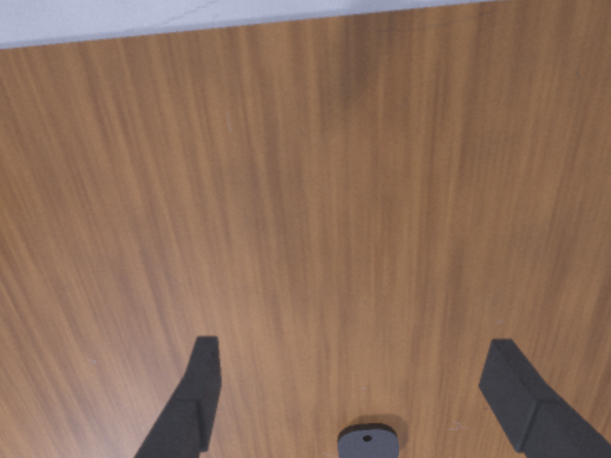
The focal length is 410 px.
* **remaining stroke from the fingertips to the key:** 3.0 cm
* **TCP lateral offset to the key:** right: 1.5 cm
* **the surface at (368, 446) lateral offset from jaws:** right: 1.5 cm
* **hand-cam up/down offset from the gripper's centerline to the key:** down: 7.3 cm
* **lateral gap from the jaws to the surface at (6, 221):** left: 10.7 cm
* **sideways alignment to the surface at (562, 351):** right: 8.2 cm
